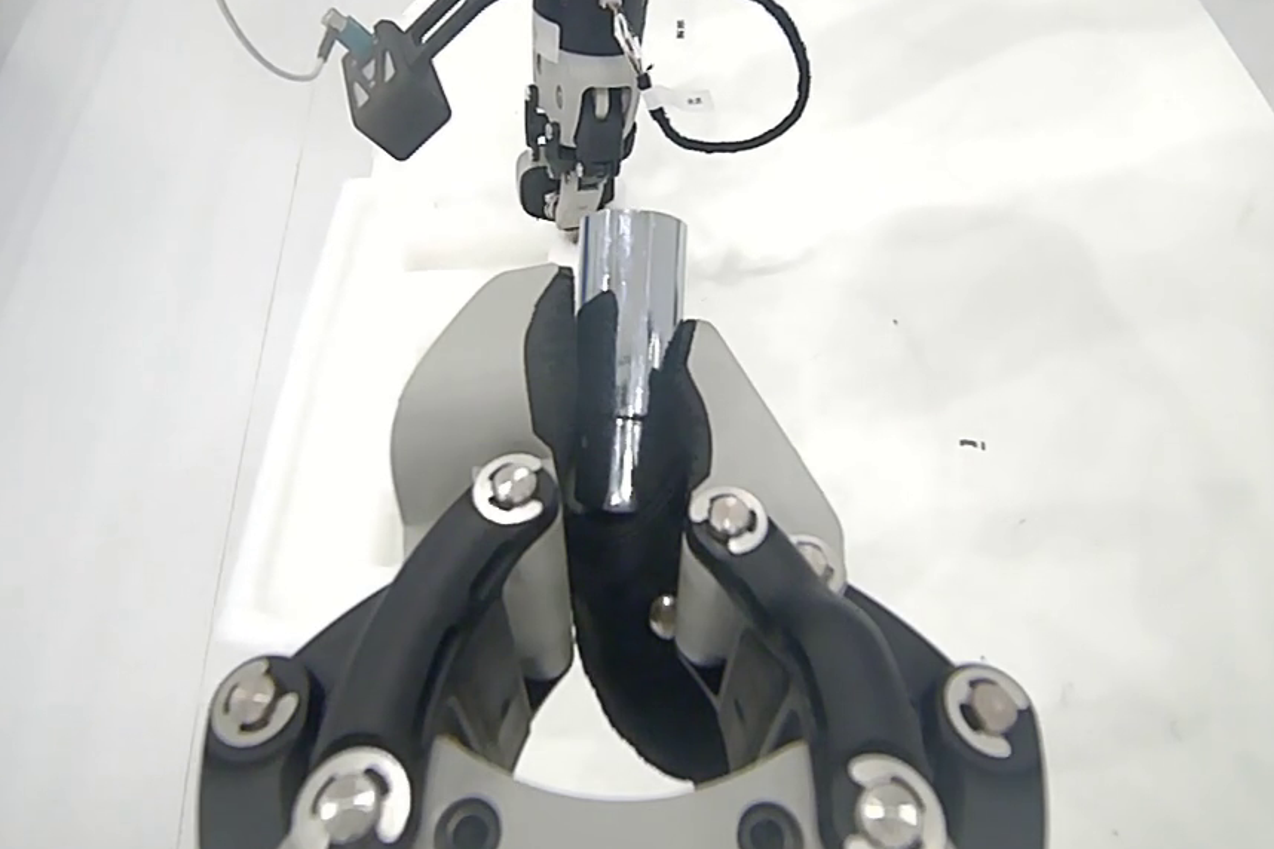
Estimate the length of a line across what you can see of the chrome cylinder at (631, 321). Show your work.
True size ≈ 5.0 cm
Opposite edges: (631, 211), (631, 511)
Size in the image = 511 − 211 = 300 px
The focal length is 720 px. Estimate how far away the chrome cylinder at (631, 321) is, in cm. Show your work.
Distance from the camera = focal length × true size ÷ size in the image = 720 × 5.0 ÷ 300 = 12.0 cm
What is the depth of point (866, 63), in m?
0.482
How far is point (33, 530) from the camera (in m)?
1.364
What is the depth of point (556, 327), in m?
0.115
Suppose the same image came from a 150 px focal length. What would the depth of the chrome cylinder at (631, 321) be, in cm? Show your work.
Distance from the camera = focal length × true size ÷ size in the image = 150 × 5.0 ÷ 300 = 2.5 cm
